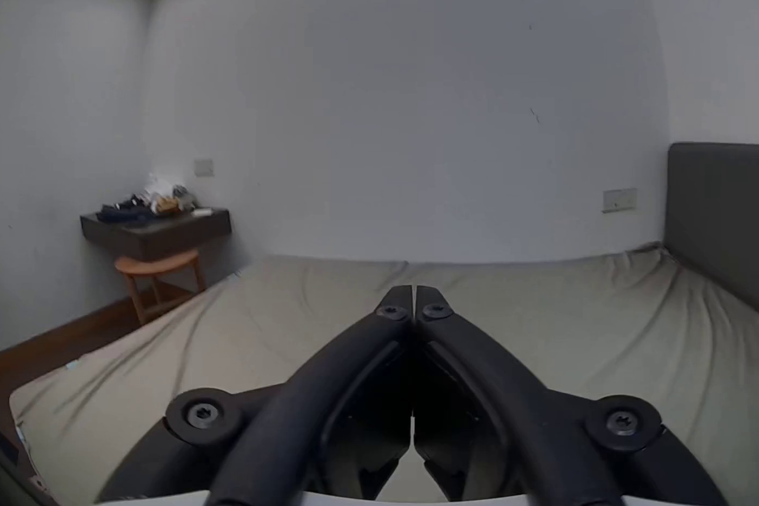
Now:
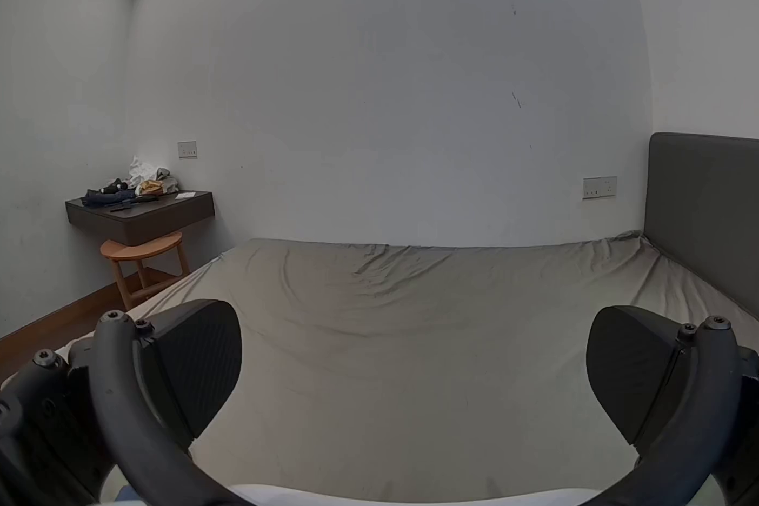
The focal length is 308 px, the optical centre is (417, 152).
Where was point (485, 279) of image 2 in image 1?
[506, 295]
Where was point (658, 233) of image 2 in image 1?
[678, 244]
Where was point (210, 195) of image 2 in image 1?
[226, 212]
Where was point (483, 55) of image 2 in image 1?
[499, 70]
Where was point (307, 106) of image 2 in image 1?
[325, 124]
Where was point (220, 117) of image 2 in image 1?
[237, 135]
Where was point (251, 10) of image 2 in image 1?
[266, 29]
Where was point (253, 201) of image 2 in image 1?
[270, 219]
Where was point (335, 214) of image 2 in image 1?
[354, 232]
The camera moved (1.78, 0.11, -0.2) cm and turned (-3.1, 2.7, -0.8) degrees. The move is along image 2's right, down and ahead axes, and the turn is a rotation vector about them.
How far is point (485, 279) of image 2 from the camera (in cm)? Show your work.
Same point in image 1: (506, 295)
Lens distortion: too large to triangulate
Estimated depth ≈ 103.7 cm
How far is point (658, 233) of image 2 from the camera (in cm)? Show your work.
Same point in image 1: (678, 244)
Lens distortion: too large to triangulate
Estimated depth ≈ 104.5 cm
